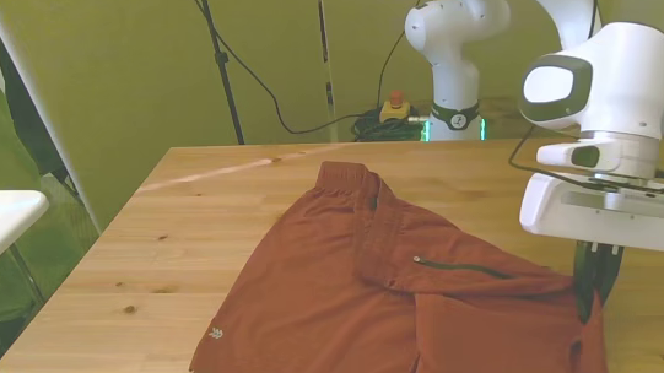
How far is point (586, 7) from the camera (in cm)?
67.8
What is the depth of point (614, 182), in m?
0.54
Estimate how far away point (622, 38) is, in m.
0.54
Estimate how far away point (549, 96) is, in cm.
57.7
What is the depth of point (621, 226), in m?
0.55
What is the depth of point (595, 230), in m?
0.55
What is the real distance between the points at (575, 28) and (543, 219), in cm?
31.6
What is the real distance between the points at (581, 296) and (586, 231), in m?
0.08
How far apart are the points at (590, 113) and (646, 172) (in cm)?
8.9
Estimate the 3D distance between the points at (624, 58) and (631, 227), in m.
0.19
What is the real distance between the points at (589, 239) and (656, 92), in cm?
17.7
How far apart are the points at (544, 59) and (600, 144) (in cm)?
13.0
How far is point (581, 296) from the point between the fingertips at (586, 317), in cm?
2.8
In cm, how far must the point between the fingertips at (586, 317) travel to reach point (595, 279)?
5.1
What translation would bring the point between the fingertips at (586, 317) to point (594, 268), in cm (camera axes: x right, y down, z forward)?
0.4, -6.1, -1.5
